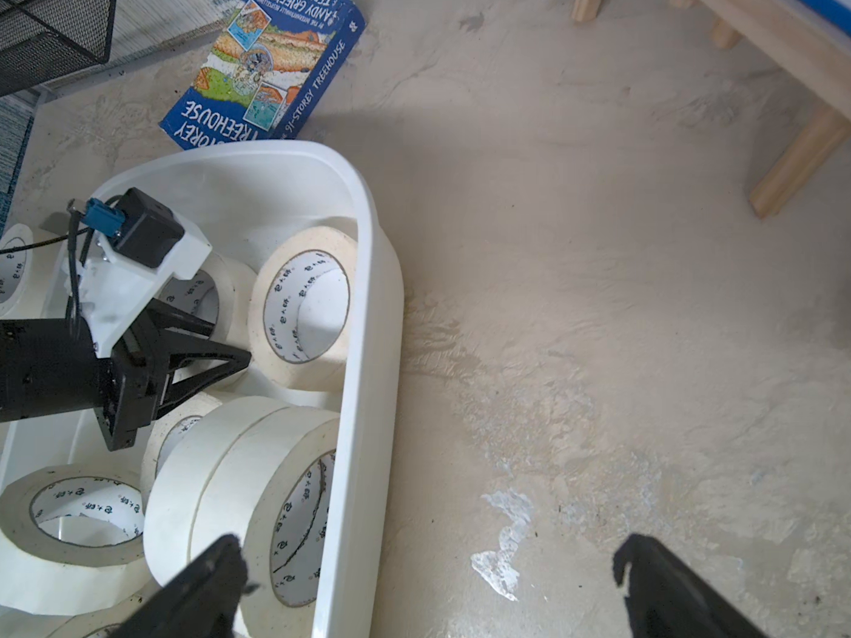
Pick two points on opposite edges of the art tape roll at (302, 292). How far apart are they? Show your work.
Actual span ≈ 11.5 cm
Edge pixels: (294, 389), (307, 229)
Apparent span = √((307 - 294)² + (389 - 229)²) = 161 px
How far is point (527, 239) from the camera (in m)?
0.29
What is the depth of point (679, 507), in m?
0.23
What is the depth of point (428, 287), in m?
0.31
